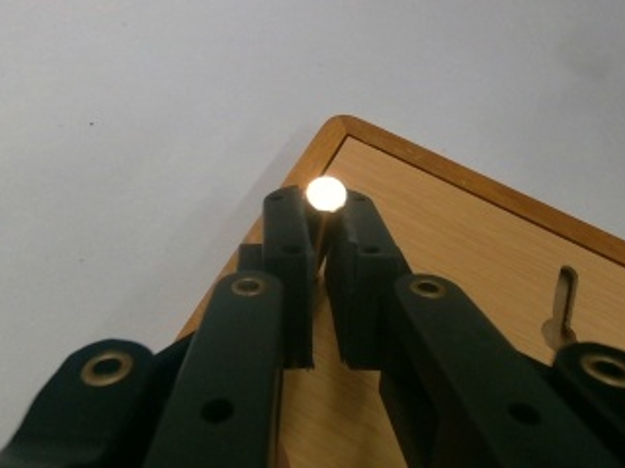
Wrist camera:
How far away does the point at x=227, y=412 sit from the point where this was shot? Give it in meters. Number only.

0.052

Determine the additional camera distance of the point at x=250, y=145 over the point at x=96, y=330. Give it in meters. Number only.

0.042

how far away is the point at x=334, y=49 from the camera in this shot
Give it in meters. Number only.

0.196

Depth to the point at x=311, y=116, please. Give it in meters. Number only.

0.173

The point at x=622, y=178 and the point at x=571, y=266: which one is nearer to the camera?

point at x=571, y=266

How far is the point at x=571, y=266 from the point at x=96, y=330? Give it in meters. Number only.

0.153

